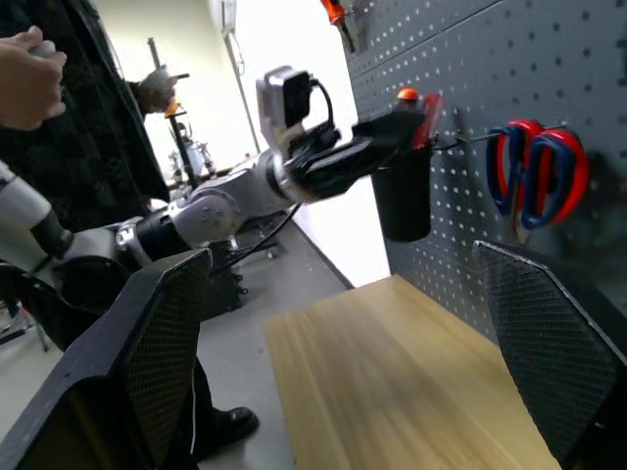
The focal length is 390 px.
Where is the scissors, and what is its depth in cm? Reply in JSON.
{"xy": [527, 196], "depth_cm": 31.3}
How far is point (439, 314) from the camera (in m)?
0.596
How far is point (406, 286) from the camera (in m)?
0.730
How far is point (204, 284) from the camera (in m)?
0.099
